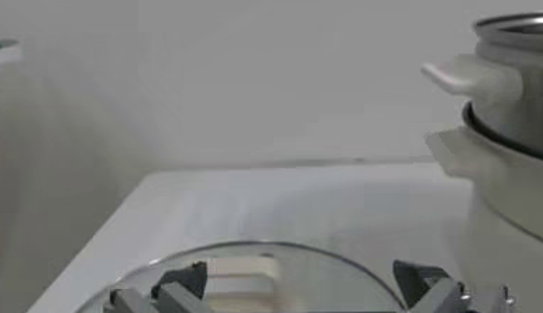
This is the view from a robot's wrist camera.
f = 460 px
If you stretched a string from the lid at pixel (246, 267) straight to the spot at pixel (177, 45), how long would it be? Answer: 0.434 m
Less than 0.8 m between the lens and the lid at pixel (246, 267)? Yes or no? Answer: Yes
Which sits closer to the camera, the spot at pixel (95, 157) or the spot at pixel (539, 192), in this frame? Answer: The spot at pixel (539, 192)
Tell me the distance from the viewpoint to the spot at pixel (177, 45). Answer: 0.670 m
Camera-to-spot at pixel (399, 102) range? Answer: 0.669 m
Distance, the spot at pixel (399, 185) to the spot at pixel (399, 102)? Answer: 0.129 m
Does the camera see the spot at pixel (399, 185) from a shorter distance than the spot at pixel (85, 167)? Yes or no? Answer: Yes
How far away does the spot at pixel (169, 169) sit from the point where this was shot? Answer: 0.731 m
